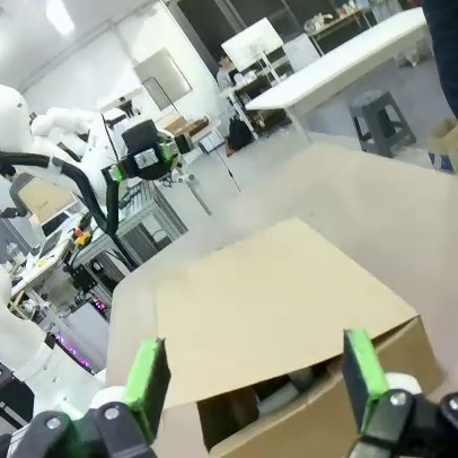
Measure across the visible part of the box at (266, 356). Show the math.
True size ≈ 17.8 cm
Opposite edges: (198, 408), (372, 277)
Size in the image = √((372 - 198)² + (408 - 277)²) = 218 px
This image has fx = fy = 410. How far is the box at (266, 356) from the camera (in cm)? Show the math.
Depth = focal length · true size / size in the image = 410 · 17.8 / 218 = 33.5 cm
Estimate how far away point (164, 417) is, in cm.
44.7
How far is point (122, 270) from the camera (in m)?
2.326
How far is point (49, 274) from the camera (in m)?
2.100
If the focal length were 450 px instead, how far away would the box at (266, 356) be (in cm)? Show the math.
Depth = focal length · true size / size in the image = 450 · 17.8 / 218 = 36.7 cm
